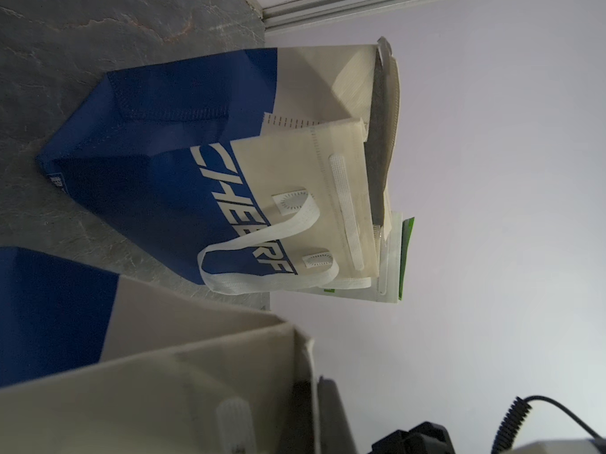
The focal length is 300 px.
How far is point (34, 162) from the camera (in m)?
0.244
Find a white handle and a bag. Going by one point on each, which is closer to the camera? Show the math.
White handle: at (227, 283), depth ≈ 31.2 cm
Bag: at (209, 150), depth ≈ 19.3 cm
Compare the depths: 19.3 < 31.2
Closer: bag
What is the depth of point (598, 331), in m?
0.532
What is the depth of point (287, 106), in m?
0.231
